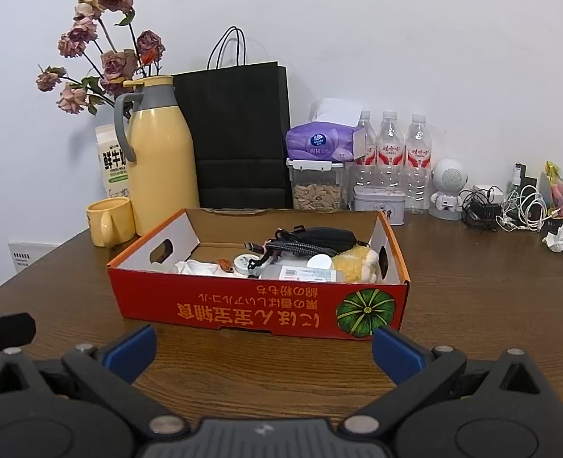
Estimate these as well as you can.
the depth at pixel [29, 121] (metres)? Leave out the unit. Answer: 0.873
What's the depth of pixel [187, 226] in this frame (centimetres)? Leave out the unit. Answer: 54.6
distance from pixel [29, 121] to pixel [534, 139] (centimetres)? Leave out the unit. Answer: 153.9
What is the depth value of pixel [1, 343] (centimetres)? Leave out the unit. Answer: 11.8
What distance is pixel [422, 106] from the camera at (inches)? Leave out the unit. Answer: 26.6
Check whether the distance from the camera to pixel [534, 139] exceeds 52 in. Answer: No
